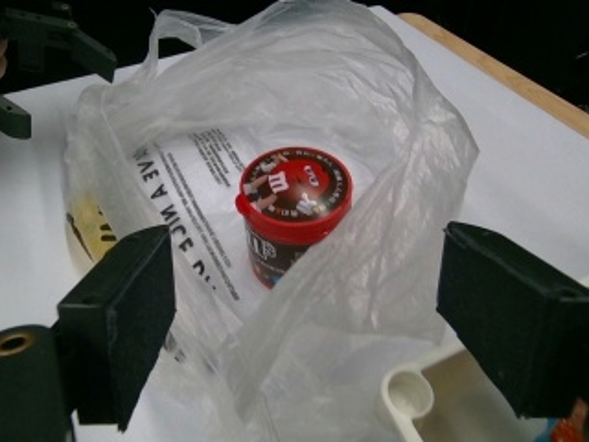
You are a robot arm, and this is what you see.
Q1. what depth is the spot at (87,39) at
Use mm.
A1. The depth is 309 mm.

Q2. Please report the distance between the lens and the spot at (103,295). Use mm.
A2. About 65 mm from the camera.

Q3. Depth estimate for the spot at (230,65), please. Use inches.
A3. I'd estimate 12.6 in.

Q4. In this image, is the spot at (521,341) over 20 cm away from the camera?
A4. no

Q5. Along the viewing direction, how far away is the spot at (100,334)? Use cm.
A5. 6.3 cm.

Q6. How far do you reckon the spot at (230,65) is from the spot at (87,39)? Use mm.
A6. I'd say 116 mm.

